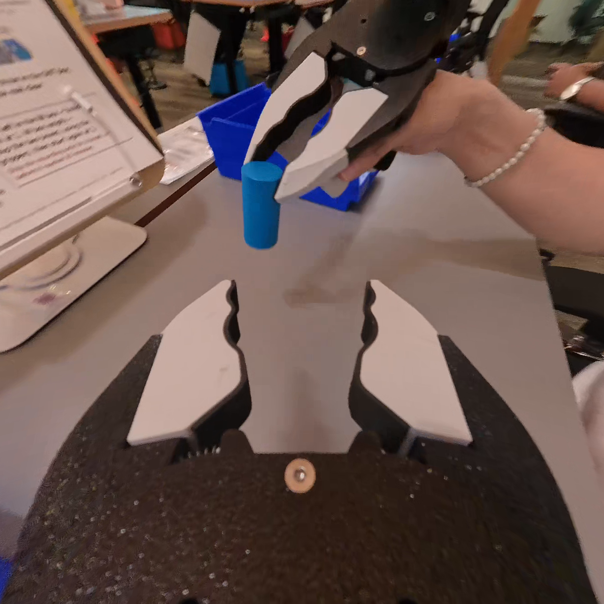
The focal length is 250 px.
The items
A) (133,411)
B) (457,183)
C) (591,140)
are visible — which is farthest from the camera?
(591,140)

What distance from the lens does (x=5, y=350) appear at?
27.1cm

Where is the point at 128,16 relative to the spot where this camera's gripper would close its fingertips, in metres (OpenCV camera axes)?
(-0.942, -1.545, 1.236)

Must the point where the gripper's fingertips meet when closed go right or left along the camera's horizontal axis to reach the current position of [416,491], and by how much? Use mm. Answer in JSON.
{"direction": "right", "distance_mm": 22}

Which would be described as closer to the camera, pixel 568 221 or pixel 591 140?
pixel 568 221

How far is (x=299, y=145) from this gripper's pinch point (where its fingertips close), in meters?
0.146

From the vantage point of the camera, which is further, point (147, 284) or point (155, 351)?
point (147, 284)

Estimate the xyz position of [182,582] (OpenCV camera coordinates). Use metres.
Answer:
(-0.018, 0.041, 0.037)

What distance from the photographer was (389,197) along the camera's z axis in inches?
18.20

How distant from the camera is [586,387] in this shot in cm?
29.5

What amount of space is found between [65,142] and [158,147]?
0.093 meters

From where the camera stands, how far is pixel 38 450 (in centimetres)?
21.8

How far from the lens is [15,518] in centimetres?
19.1

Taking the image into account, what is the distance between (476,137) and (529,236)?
11.13 inches

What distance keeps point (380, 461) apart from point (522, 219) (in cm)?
33.0

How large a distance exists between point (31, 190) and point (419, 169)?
0.599m

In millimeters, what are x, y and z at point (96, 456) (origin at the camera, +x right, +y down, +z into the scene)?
(-45, 34, 56)

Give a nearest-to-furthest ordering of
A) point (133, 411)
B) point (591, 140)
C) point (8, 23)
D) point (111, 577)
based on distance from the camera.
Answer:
1. point (111, 577)
2. point (133, 411)
3. point (8, 23)
4. point (591, 140)

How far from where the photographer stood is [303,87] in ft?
0.583

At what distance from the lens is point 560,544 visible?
44 mm

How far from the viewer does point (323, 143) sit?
0.166 metres

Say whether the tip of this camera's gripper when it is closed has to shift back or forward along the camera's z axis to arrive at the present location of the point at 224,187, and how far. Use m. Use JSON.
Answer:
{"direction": "forward", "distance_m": 0.332}

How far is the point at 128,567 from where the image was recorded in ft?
0.127

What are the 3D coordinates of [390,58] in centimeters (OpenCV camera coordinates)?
(5.5, -15.1, 15.7)

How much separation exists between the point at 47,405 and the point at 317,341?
267mm

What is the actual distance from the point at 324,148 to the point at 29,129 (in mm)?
273

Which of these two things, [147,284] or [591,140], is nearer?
[147,284]
